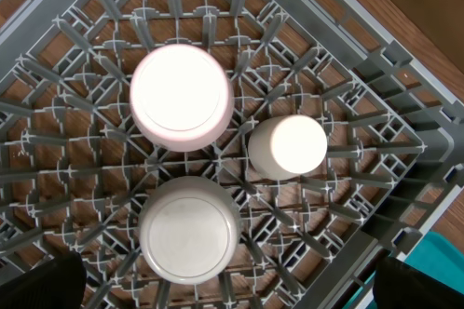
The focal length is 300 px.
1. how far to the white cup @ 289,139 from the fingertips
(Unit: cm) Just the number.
21.1
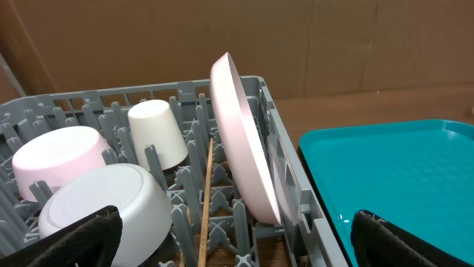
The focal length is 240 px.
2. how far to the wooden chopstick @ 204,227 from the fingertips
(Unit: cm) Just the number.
17.7
